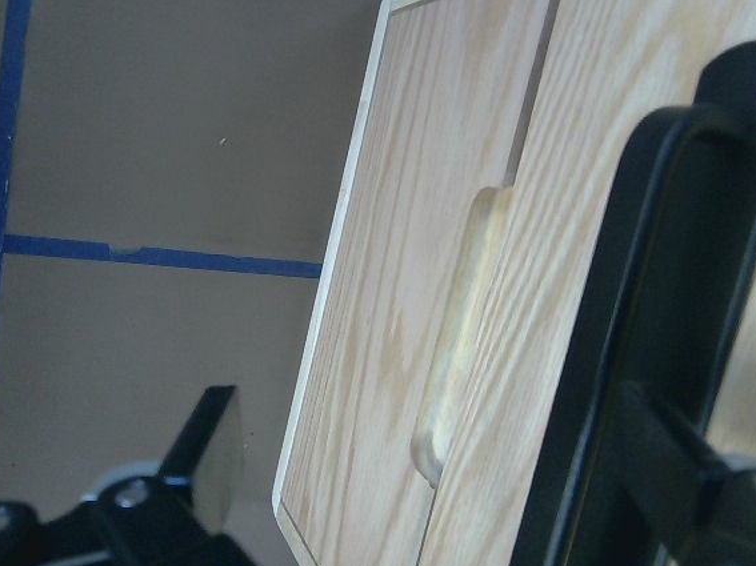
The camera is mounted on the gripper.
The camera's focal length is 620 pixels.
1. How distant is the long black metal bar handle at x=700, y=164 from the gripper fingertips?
89 millimeters
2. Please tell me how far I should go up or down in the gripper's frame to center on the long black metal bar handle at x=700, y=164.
60 millimeters up
